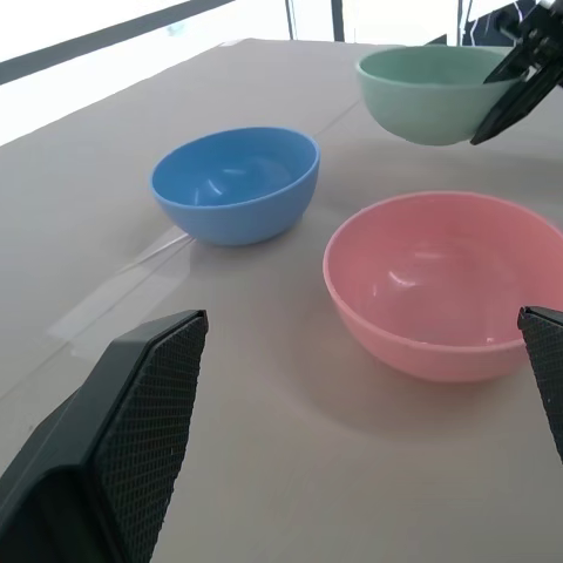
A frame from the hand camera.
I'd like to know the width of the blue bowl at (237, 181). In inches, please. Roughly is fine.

Roughly 5 inches.

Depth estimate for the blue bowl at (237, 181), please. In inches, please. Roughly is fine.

Roughly 16 inches.

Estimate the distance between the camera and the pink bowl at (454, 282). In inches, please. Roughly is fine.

Roughly 11 inches.

